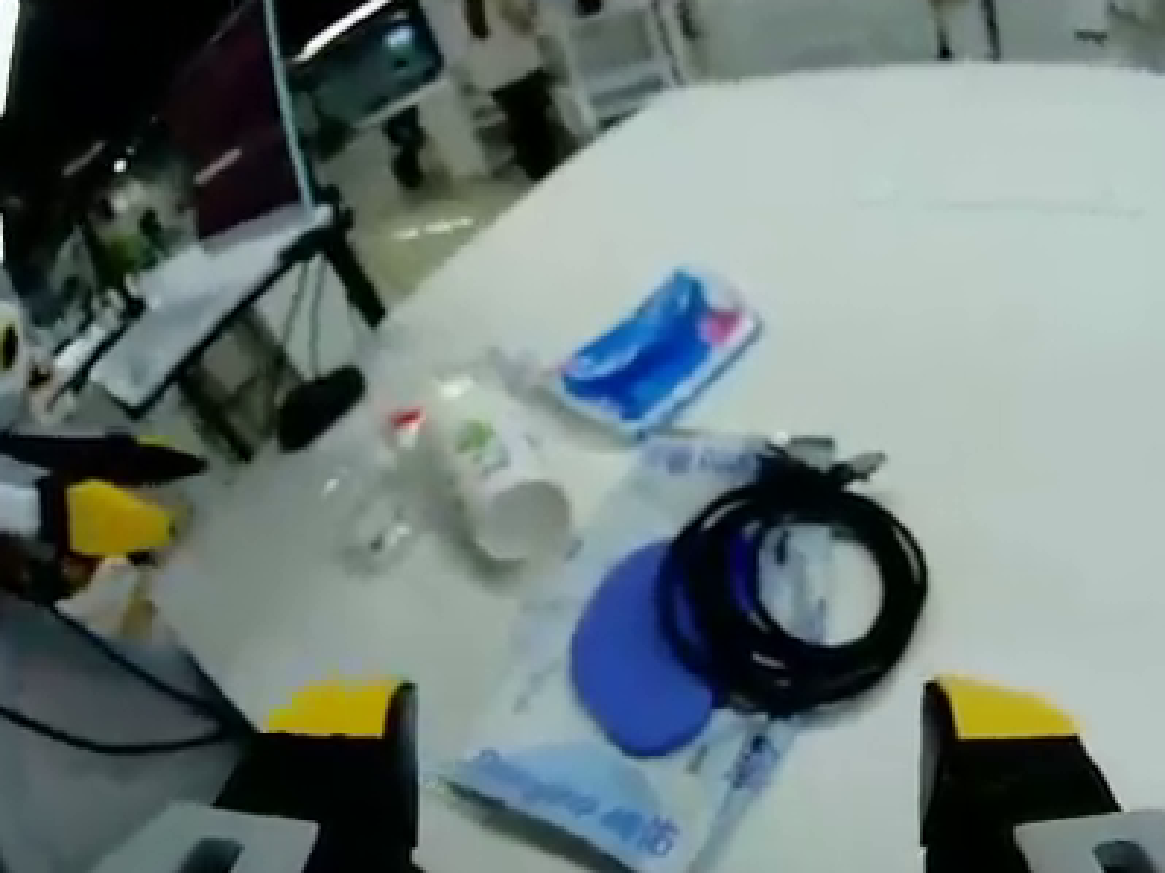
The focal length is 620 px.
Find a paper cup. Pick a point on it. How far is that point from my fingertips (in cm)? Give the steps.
Where the fingertips would meet: pixel (701, 667), depth ≈ 12.8 cm
Paper cup: pixel (518, 515), depth ≈ 29.9 cm
Ahead = object depth − fingertip depth = 29.9 − 12.8 = 17.1 cm
Right of the fingertips ≈ -7.6 cm
Down from the fingertips ≈ -0.6 cm
Distance = √(ahead² + right² + down²) = √(17.1² + (-7.6)² + (-0.6)²) = 18.7 cm
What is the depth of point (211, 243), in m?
0.626
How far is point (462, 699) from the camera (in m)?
0.260
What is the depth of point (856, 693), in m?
0.206
